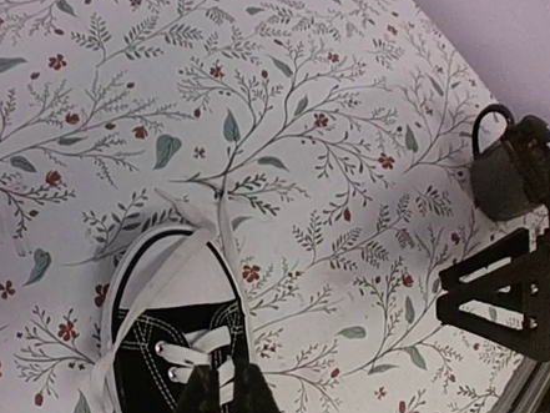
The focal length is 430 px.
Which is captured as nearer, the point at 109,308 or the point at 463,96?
the point at 109,308

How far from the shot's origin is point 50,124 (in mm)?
290

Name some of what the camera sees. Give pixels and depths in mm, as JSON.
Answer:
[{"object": "shoe", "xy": [165, 337], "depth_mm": 231}]

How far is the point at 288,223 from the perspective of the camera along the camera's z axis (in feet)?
1.100

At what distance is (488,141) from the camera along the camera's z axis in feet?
1.578

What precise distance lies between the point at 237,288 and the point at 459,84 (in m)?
0.414

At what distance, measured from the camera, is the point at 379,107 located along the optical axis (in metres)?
0.427

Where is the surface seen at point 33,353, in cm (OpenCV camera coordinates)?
(-15.0, 9.8, 23.0)

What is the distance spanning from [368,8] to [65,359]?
50.7cm

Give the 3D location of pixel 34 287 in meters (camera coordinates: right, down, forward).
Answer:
(-0.156, 0.057, 0.246)

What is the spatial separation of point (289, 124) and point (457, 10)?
0.388 metres

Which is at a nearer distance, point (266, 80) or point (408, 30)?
point (266, 80)

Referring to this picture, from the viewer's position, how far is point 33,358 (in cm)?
22.9

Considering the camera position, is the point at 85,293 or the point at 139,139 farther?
the point at 139,139

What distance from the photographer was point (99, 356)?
0.810ft

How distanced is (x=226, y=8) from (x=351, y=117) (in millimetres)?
171

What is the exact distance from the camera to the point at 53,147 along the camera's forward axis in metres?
0.284

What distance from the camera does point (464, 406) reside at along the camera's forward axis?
33.1cm
